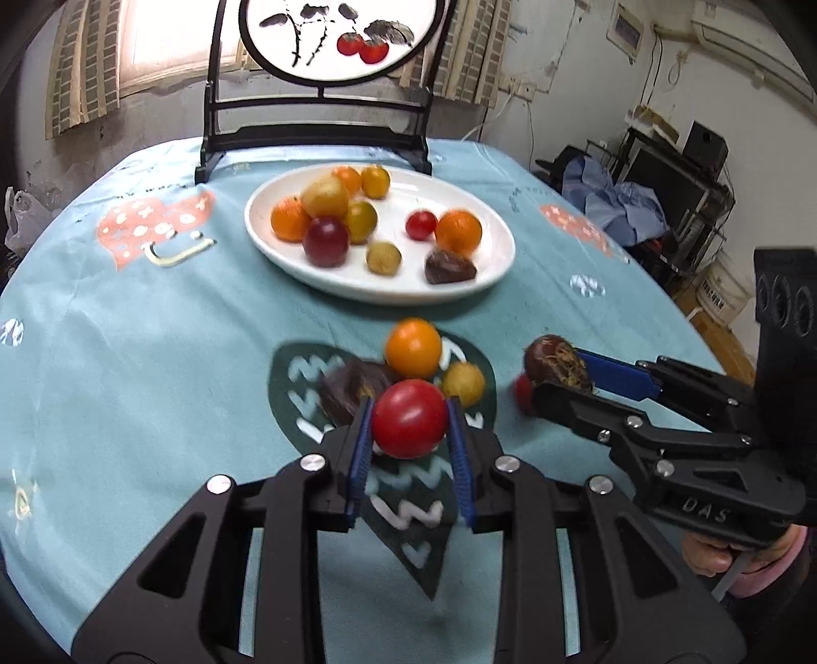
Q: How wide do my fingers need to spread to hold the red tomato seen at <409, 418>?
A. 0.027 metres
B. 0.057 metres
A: A.
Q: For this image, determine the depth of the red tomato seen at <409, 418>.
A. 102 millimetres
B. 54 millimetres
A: A.
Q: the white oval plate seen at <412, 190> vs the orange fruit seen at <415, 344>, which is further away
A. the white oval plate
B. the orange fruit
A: A.
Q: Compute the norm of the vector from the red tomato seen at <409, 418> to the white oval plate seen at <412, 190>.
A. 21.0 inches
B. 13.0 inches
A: B.
